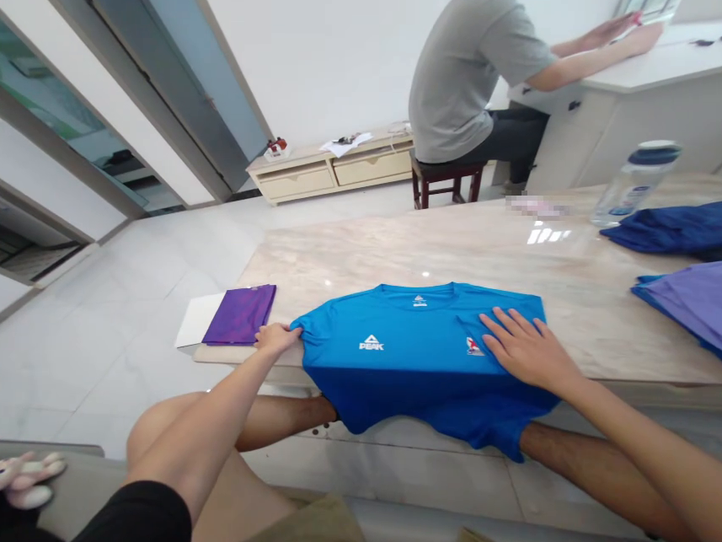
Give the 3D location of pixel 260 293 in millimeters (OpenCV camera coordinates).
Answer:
(-300, 87, 738)

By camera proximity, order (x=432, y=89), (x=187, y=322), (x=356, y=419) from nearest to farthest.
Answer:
(x=356, y=419) < (x=432, y=89) < (x=187, y=322)

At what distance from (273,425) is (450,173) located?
1.39m

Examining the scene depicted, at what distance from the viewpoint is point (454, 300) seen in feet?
2.03

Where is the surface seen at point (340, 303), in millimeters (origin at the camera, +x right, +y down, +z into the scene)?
(-55, 110, 657)

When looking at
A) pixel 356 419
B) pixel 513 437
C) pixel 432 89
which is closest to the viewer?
pixel 513 437

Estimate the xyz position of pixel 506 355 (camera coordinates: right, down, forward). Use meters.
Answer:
(0.241, 0.193, 0.487)

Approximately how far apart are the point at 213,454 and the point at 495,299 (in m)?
0.59

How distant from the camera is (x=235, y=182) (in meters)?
2.83

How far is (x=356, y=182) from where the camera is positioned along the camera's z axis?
205.0 cm

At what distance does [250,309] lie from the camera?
0.69 metres

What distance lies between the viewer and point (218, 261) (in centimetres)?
178.4

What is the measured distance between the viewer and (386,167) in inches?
74.82

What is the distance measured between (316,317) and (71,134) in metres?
7.88

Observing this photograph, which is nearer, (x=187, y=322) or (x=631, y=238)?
(x=631, y=238)

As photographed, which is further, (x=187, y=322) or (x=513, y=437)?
(x=187, y=322)

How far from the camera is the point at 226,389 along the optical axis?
1.097 feet

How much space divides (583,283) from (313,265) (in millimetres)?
642

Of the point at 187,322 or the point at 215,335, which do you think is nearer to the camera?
the point at 215,335

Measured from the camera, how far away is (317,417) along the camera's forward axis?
1.983ft

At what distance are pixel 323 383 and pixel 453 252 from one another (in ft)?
1.83

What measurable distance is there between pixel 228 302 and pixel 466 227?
0.78 metres

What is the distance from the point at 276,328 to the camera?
1.758 ft
